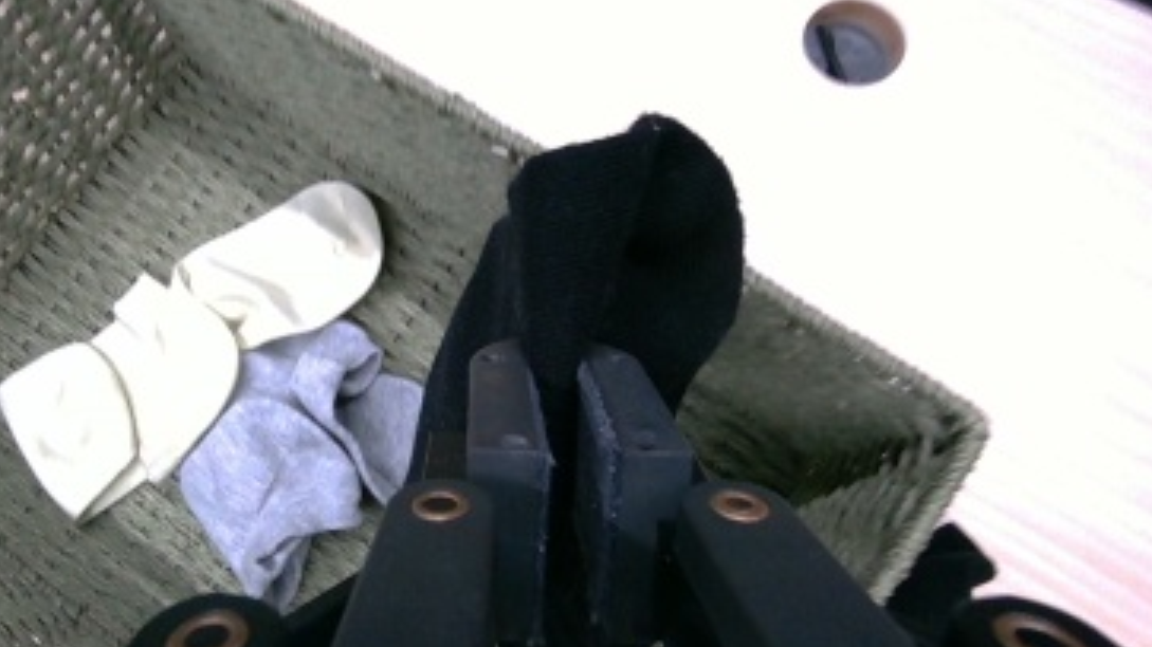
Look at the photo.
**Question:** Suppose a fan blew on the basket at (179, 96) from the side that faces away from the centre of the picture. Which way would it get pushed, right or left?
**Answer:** Right

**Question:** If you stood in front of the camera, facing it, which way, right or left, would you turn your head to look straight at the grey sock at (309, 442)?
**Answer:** Right

